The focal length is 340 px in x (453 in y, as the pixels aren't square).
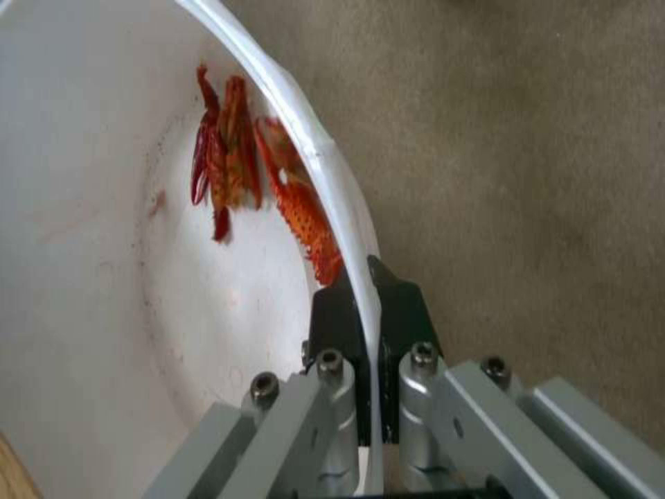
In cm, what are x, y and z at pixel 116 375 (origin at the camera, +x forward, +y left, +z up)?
(21.5, 13.8, -6.0)

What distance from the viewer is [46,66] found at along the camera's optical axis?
0.169 metres

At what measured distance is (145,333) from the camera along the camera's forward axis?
8.98 inches

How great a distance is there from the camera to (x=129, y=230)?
0.223m

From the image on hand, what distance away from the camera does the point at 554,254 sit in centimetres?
63.1

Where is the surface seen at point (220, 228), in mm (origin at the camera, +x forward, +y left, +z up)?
(204, 67, 10)

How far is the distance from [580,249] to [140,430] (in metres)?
0.699

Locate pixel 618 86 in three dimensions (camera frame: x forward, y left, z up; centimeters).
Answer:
(53.8, -46.4, 19.9)

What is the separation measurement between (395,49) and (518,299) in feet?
1.552

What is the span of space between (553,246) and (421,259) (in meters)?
0.250

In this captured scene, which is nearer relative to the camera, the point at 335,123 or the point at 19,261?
the point at 19,261

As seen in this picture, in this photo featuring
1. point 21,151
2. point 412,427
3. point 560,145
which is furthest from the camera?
point 560,145

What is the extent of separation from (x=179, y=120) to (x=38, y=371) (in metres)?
0.135

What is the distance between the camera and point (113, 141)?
7.98 inches

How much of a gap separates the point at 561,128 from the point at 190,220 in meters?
0.642

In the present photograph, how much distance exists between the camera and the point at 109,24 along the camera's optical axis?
165 millimetres

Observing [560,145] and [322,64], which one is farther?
[322,64]

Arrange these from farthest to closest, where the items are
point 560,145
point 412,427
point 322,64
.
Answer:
1. point 322,64
2. point 560,145
3. point 412,427

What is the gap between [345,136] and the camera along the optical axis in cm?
82.1

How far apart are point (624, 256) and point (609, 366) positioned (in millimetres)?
167

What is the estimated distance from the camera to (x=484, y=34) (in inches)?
25.35

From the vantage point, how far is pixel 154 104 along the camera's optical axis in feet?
0.642
